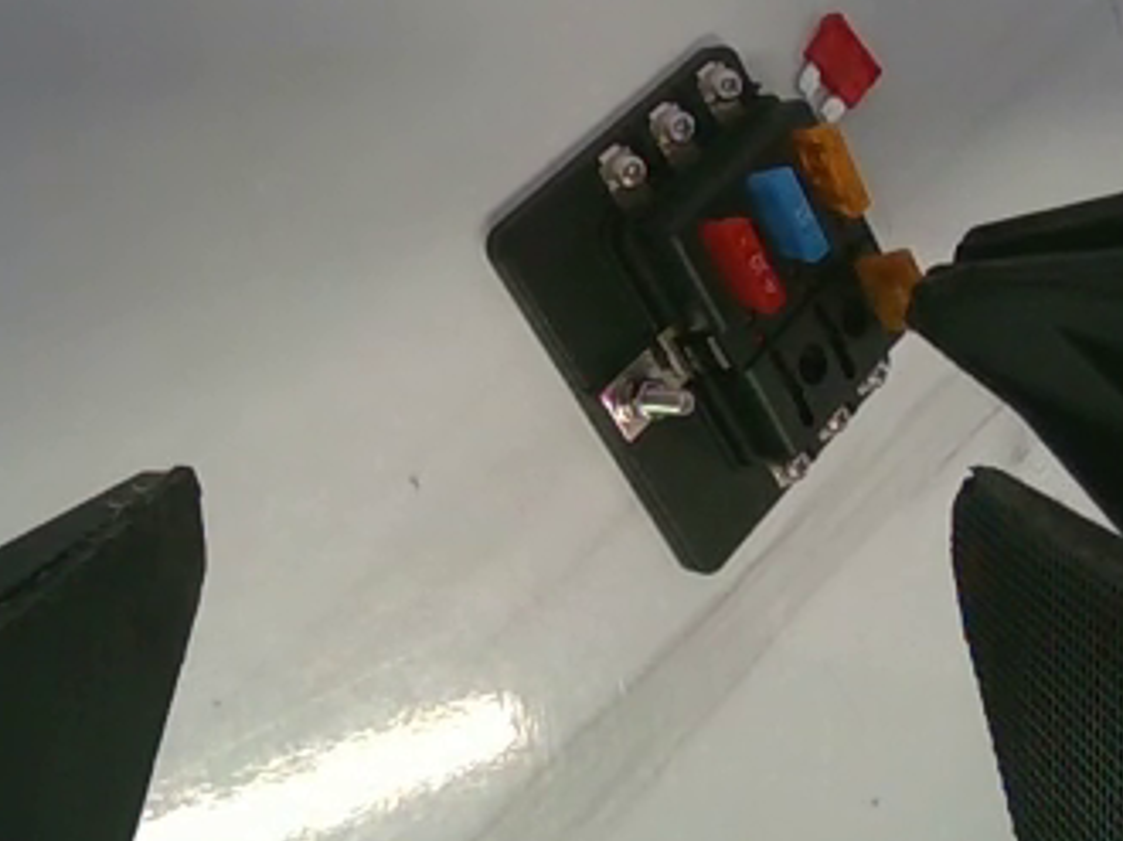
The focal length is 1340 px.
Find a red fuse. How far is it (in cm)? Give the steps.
Location: (729, 236)
Edges: (720, 219), (767, 314)
Size in pixels = sqrt((767 - 720)**2 + (314 - 219)**2) = 106 px
True size ~ 2.0 cm
Depth = focal length * true size / size in pixels = 1340 * 2.0 / 106 = 25.3 cm
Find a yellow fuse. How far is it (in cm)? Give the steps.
Location: (821, 151)
Edges: (810, 128), (850, 215)
Size in pixels = sqrt((850 - 810)**2 + (215 - 128)**2) = 96 px
True size ~ 1.9 cm
Depth = focal length * true size / size in pixels = 1340 * 1.9 / 96 = 26.5 cm
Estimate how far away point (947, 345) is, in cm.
24.2
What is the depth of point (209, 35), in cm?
21.1
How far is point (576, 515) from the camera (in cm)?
25.6
